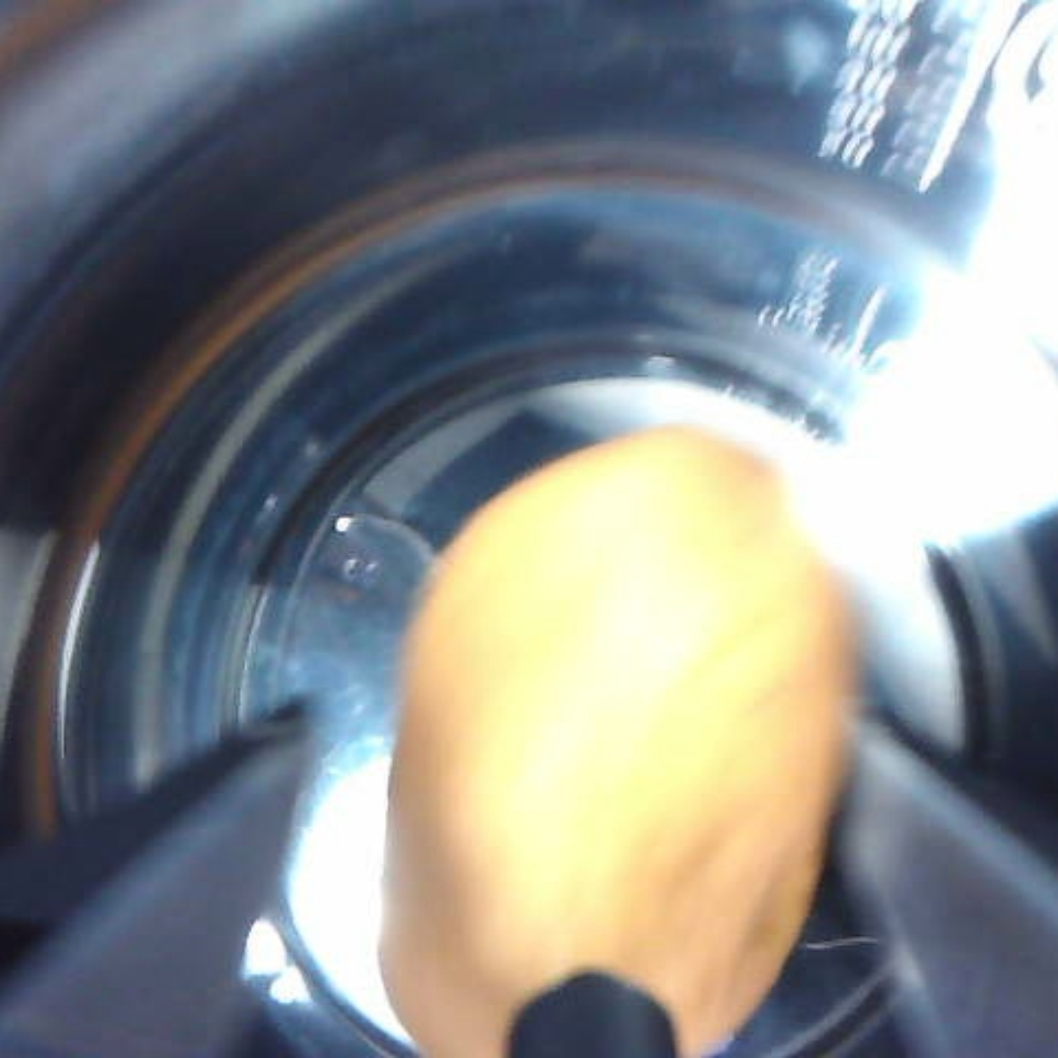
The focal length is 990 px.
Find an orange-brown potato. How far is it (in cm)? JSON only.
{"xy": [624, 664], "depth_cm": 10.5}
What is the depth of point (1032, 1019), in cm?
8.9
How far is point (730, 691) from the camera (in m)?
0.107
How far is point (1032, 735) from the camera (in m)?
0.162
